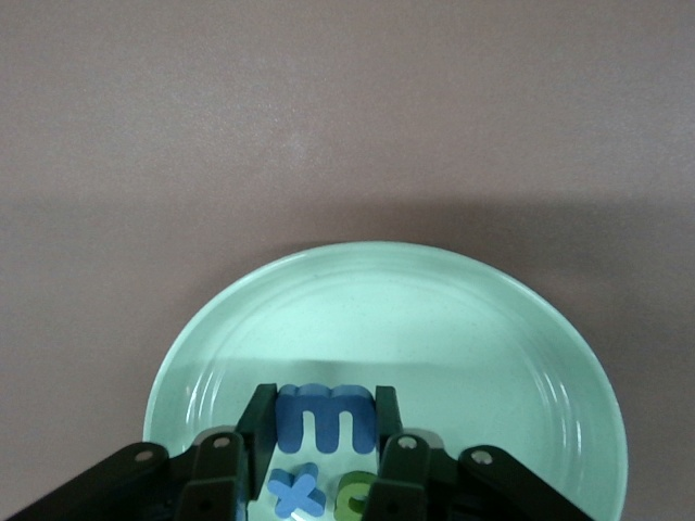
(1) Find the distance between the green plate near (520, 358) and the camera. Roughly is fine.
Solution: 181 mm
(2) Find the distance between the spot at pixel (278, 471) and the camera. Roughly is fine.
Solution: 201 mm
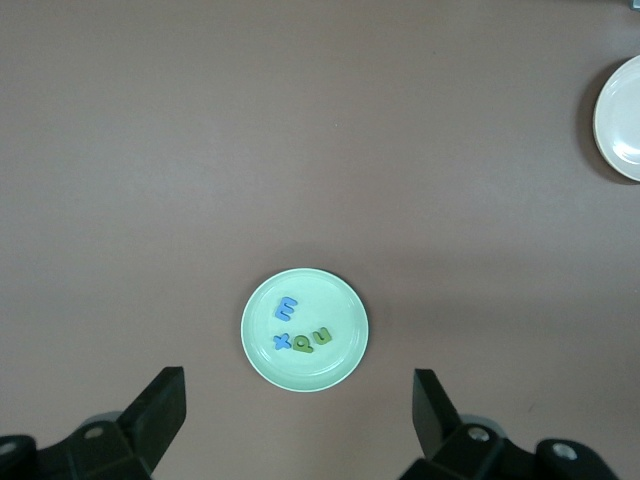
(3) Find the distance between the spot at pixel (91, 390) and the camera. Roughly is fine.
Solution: 638 mm
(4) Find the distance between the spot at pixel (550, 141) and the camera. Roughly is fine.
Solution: 610 mm
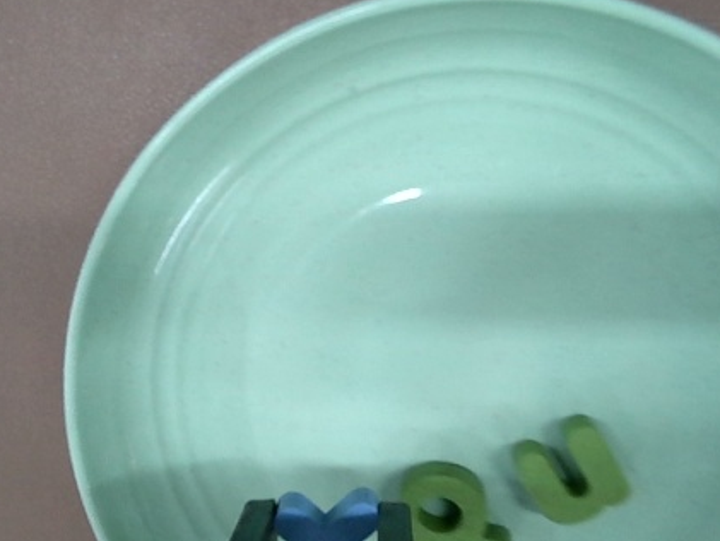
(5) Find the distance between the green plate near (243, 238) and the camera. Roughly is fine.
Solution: 173 mm
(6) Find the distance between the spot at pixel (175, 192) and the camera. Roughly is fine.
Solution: 161 mm
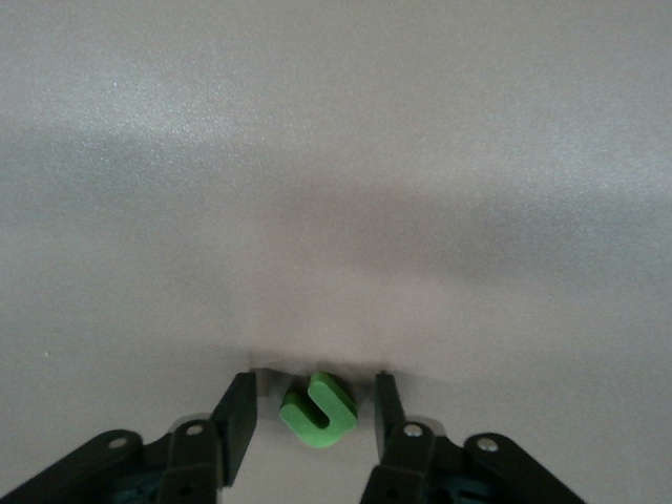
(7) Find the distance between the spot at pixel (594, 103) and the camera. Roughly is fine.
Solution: 132 mm
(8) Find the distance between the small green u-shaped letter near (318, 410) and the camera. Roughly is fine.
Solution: 159 mm
